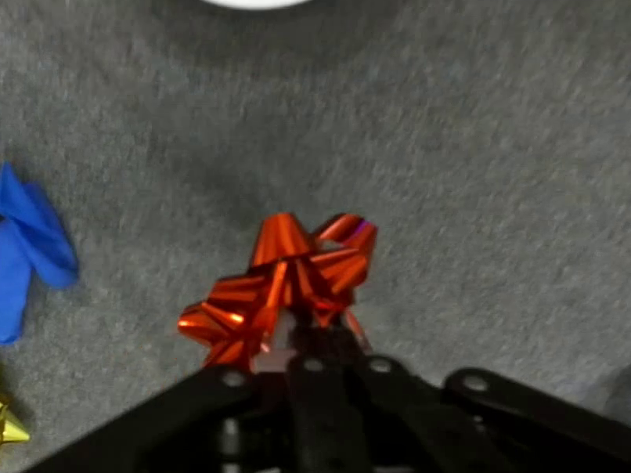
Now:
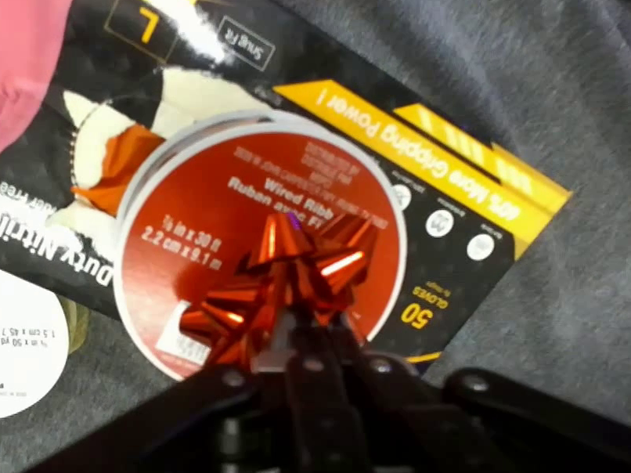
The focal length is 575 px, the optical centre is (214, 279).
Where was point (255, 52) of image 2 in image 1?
out of view
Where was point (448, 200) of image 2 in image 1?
out of view
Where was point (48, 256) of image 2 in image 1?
out of view
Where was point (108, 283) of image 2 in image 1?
out of view
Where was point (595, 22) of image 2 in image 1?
out of view
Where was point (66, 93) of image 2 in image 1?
out of view
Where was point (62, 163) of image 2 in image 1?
out of view
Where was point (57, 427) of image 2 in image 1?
[398, 37]
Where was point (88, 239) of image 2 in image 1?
out of view
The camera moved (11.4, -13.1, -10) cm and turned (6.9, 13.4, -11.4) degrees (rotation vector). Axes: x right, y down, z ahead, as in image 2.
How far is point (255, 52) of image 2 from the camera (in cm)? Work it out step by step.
Same point in image 1: out of view, so can't triangulate
Estimated depth ≈ 19.3 cm
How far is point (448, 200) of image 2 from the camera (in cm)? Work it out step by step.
Same point in image 1: out of view, so can't triangulate
Estimated depth ≈ 21.6 cm
